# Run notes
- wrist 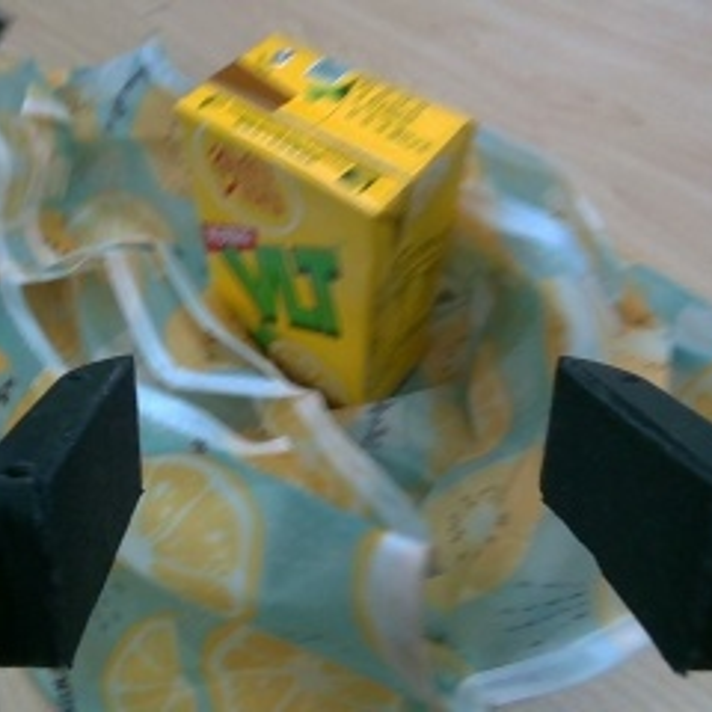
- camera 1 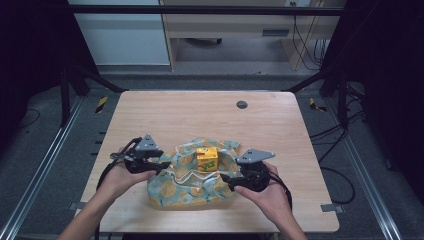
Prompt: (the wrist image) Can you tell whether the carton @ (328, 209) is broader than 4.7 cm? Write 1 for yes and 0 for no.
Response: 1

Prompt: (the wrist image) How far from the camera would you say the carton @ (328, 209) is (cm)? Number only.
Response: 14.8

